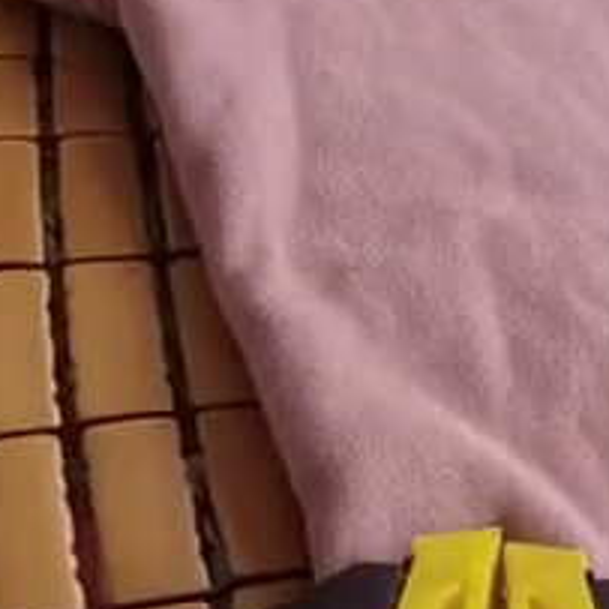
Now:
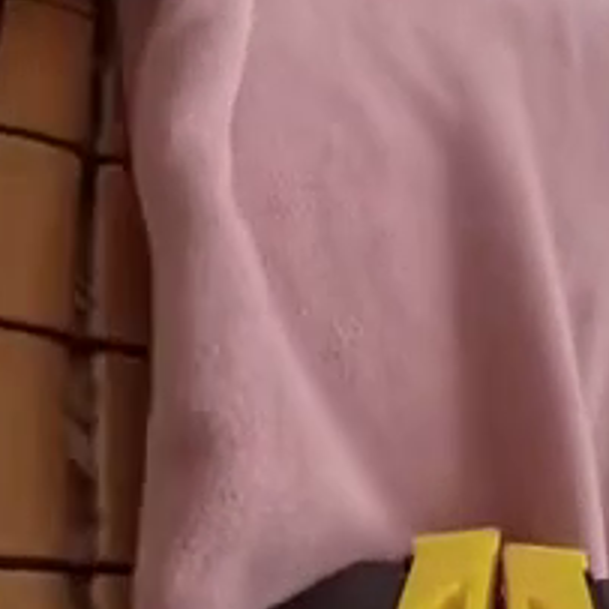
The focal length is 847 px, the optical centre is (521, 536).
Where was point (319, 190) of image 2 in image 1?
[533, 225]
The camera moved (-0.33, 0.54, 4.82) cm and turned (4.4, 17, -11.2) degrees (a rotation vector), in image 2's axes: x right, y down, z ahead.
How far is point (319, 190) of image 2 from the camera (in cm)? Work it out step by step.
Same point in image 1: (533, 225)
Lens distortion: too large to triangulate
Depth ≈ 19.0 cm
